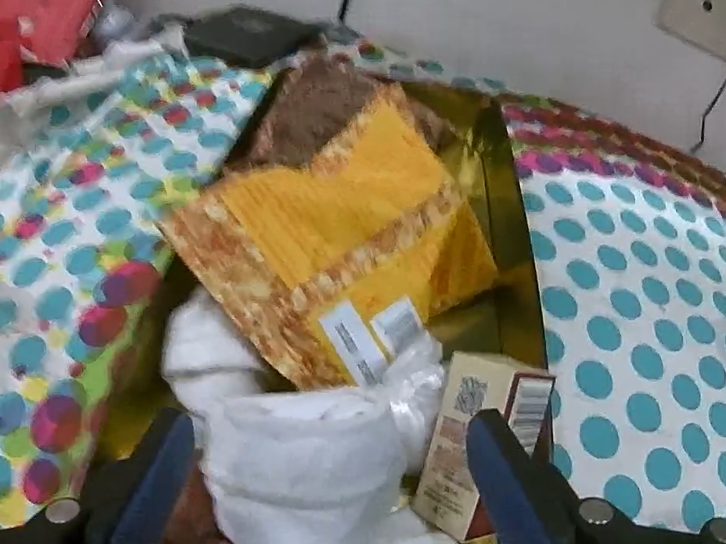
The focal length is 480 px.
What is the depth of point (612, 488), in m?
0.187
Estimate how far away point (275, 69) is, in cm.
40.8
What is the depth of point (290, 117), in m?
0.249
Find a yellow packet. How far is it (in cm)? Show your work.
Location: (329, 263)
Endpoints: (286, 167), (395, 354)
Apparent size = √((395 - 286)² + (354 - 167)²) = 216 px
Real size ≈ 8.6 cm
Distance from the camera = focal length · real size / apparent size = 480 · 8.6 / 216 = 19.1 cm
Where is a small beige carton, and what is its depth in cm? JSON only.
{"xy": [482, 380], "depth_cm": 15.2}
